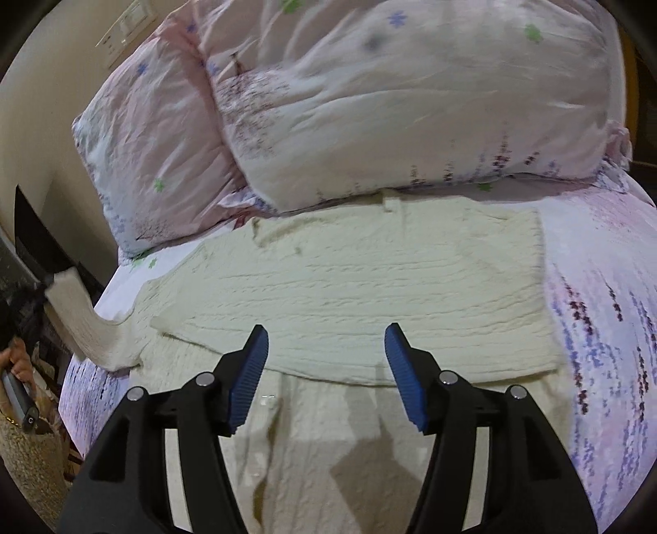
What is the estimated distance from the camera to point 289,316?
8.59 inches

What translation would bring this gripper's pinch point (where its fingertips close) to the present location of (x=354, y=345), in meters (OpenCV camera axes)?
(0.019, 0.021, 0.053)

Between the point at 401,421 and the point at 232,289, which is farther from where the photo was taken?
the point at 232,289

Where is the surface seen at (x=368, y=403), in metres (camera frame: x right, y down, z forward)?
(0.027, 0.090, 0.150)

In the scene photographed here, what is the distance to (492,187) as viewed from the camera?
0.829 ft

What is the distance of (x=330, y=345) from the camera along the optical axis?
188 mm

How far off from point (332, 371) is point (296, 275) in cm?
10.8

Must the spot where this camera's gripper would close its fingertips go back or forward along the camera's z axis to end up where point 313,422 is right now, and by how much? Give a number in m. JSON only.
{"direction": "forward", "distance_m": 0.022}

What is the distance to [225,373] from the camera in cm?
8.0

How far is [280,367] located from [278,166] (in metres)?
0.218

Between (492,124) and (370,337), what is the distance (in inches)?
8.83

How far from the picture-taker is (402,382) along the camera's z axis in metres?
0.090

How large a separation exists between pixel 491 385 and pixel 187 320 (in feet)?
0.999

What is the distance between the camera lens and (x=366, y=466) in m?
0.121

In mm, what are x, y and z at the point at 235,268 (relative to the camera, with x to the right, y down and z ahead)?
(-111, 0, 291)

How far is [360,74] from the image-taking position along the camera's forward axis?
17.8 centimetres

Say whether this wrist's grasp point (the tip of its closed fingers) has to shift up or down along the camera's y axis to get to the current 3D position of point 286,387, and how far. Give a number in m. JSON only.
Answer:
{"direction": "down", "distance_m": 0.052}

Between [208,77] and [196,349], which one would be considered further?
[208,77]

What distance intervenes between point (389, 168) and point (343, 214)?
0.077 m

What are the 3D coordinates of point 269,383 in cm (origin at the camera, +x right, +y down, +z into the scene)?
(-4.5, 8.8, 17.6)

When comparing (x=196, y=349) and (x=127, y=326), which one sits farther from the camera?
(x=127, y=326)

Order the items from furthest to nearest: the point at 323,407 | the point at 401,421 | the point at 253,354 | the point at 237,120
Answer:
the point at 237,120
the point at 323,407
the point at 401,421
the point at 253,354

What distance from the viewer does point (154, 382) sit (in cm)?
21.4

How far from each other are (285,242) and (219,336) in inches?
5.16

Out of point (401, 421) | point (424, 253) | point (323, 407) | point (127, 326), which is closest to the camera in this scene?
point (401, 421)

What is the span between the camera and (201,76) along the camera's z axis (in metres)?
0.252

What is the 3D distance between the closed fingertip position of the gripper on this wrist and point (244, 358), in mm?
52
